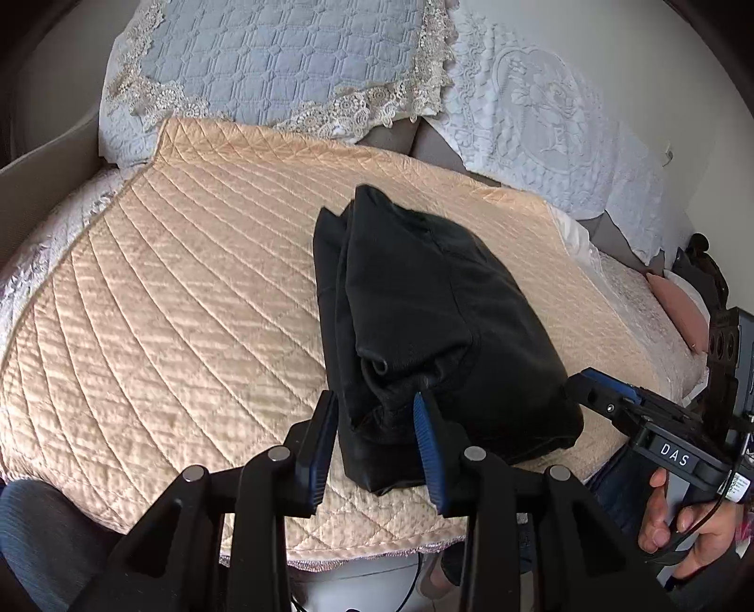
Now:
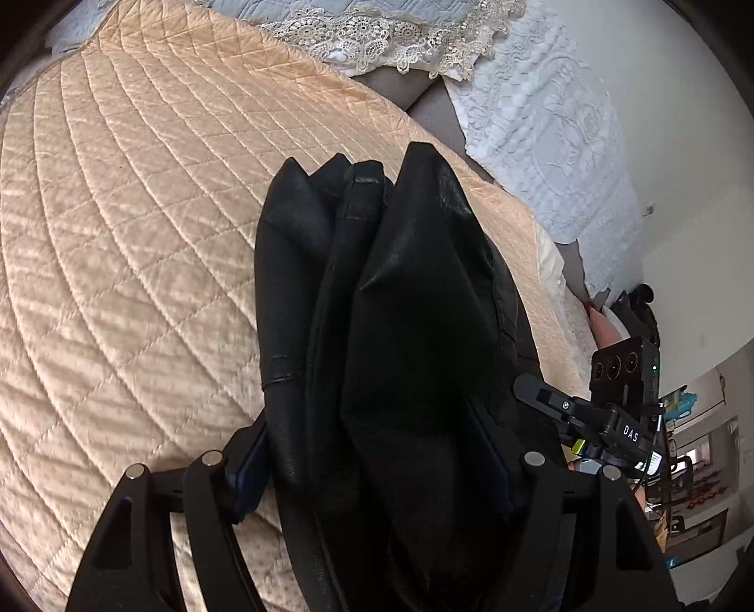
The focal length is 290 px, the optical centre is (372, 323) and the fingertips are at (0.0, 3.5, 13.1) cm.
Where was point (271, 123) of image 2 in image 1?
[308, 192]
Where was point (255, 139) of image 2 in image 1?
[300, 204]
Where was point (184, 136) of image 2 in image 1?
[258, 211]
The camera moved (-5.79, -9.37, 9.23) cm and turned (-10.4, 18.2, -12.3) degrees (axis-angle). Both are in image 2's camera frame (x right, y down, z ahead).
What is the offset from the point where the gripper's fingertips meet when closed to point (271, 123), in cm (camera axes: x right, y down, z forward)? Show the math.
Same point in image 1: (308, 192)
Lens distortion: too large to triangulate
Depth ≈ 20.6 cm
Right of the camera ≈ -9.2 cm
Down from the camera ≈ -18.2 cm
From the fingertips = (right, down, depth) − fingertips = (-9.2, -18.2, 20.6) − (0.0, 3.5, 13.1) = (-9.2, -21.7, 7.5) cm
Would closing now pinch that exact spot? no
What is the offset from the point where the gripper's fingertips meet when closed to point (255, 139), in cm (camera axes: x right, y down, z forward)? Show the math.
Same point in image 1: (300, 204)
Lens distortion: too large to triangulate
Depth ≈ 18.1 cm
Right of the camera ≈ -9.3 cm
Down from the camera ≈ -14.5 cm
From the fingertips = (right, down, depth) − fingertips = (-9.3, -14.5, 18.1) − (0.0, 3.5, 13.1) = (-9.3, -18.0, 5.0) cm
Would closing now pinch that exact spot? no
